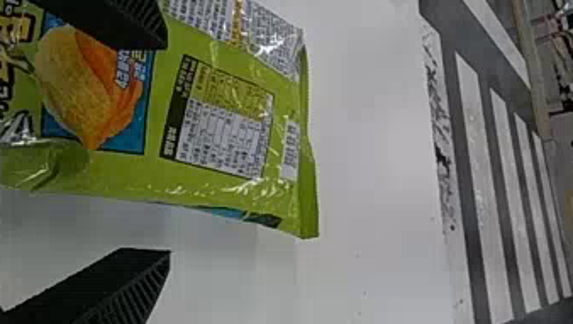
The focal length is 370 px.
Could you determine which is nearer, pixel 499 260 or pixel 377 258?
pixel 377 258

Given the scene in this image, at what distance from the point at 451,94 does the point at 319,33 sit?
2.82m

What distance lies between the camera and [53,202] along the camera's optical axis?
0.20 meters

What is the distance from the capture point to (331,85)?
0.40 m

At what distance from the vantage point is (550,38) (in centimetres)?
581.3

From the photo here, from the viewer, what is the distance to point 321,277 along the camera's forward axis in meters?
0.33

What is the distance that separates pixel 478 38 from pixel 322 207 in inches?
169.11

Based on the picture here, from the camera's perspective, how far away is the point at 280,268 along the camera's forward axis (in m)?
0.30

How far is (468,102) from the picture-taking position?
3148 mm

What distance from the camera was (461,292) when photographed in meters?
2.32

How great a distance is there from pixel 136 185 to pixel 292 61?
5.31 inches

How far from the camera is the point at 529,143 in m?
4.77

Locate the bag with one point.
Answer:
(221, 116)

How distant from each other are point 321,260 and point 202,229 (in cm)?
12.3

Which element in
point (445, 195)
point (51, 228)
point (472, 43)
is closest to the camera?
point (51, 228)

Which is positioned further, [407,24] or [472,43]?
[472,43]

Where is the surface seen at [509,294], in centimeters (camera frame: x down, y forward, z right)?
(109.5, 297.2, 184.4)

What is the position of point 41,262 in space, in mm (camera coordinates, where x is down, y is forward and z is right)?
(50, 190, -121)
